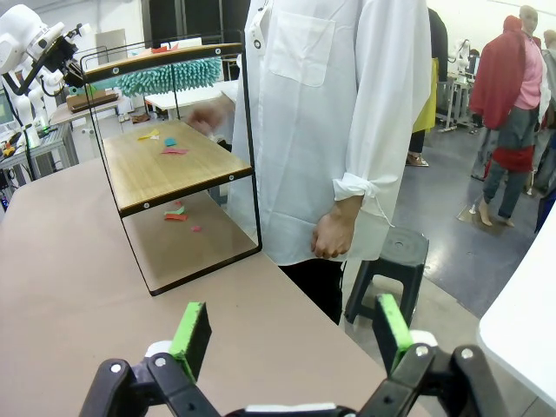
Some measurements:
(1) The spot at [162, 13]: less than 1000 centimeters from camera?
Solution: yes
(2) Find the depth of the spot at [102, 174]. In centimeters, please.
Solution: 88.5 centimeters
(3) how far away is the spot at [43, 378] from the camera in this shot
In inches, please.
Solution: 12.4 inches
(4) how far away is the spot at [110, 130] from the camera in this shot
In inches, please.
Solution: 163.1 inches
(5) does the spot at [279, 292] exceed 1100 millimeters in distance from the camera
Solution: no
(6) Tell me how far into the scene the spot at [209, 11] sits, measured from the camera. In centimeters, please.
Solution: 622.9 centimeters
